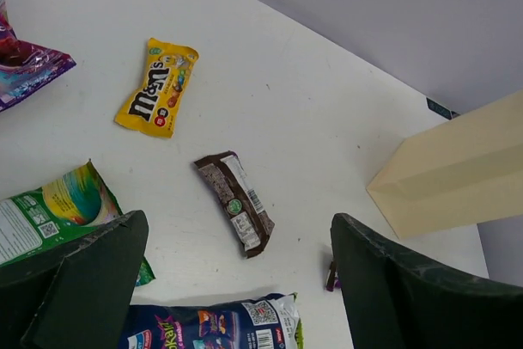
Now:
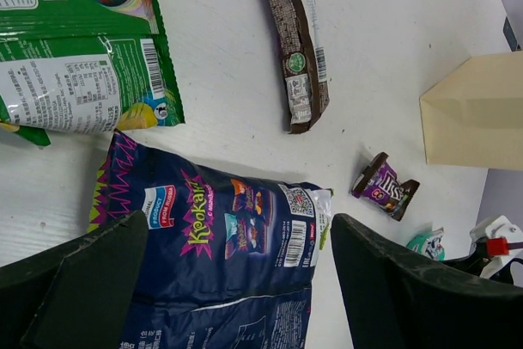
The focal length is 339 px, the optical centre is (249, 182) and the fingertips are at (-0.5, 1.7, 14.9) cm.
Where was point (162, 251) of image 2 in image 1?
out of view
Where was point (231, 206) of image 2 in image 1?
[198, 333]
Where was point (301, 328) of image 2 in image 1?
out of view
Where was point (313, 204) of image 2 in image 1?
[276, 311]
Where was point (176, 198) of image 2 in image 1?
[152, 338]
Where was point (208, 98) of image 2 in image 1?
[172, 253]
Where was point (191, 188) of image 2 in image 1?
[162, 328]
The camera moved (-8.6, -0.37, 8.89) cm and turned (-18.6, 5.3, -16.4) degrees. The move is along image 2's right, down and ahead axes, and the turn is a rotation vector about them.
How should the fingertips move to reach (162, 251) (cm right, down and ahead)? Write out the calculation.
Match in image 1: out of view, so can't triangulate
Estimated depth ≈ 20.8 cm
Right of the camera = (x − centre x) × depth ÷ focal length = (162 − 249) × 20.8 ÷ 339 = -5.3 cm
Down from the camera = (y − centre y) × depth ÷ focal length = (251 − 182) × 20.8 ÷ 339 = 4.2 cm
Offset = (right, down, depth) − fingertips = (-5.3, 4.2, 20.8) − (-0.5, 1.7, 14.9) = (-4.8, 2.5, 5.9) cm
Between the fingers? no
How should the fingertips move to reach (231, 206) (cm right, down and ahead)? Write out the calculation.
Match in image 1: (198, 333)
Lens distortion: small
Without the rotation = (198, 333) rotated by (18.6, -5.3, 16.4) degrees = (147, 194)
Shift in x = 147 − 231 = -84 px
Pixels from centre = 147 − 249 = -102 px
Depth = (focal length × move right − pixels from centre × move ahead) ÷ shift = (339 × (-8.6) − (-102) × 8.89) ÷ (-84) = (-2915.4 − (-906.78)) ÷ (-84) = -2008.62 ÷ (-84) = 23.9 cm
Right of the camera = (x − centre x) × depth ÷ focal length = (231 − 249) × 23.9 ÷ 339 = -1.3 cm
Down from the camera = (y − centre y) × depth ÷ focal length = (206 − 182) × 23.9 ÷ 339 = 1.7 cm
Offset = (right, down, depth) − fingertips = (-1.3, 1.7, 23.9) − (-0.5, 1.7, 14.9) = (-0.8, 0.0, 9.0) cm
Between the fingers? no
